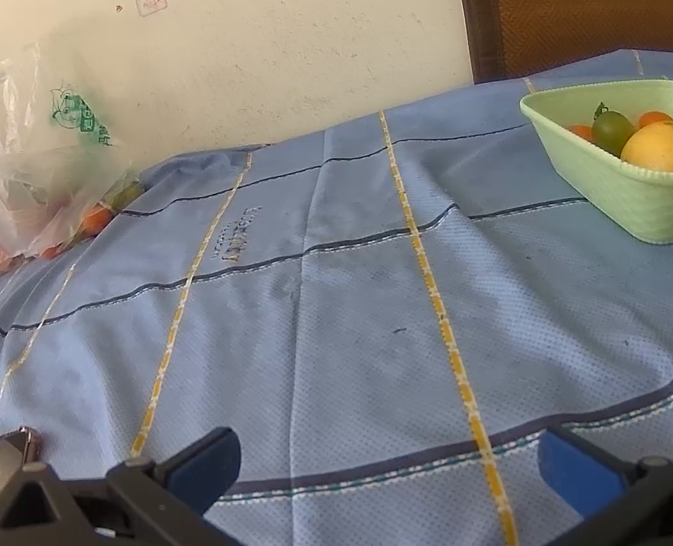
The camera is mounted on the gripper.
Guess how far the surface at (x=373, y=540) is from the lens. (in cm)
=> 14.8 cm
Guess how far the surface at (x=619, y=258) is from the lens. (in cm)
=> 22.6 cm
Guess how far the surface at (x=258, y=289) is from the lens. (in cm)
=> 29.0 cm
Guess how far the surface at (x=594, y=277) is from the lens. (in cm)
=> 21.7 cm
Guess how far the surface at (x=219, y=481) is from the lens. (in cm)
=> 11.4 cm
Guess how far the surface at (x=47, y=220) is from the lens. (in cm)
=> 42.8 cm
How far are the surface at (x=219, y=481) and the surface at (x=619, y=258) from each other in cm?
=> 22.6 cm
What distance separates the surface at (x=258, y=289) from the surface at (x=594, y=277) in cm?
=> 19.3 cm
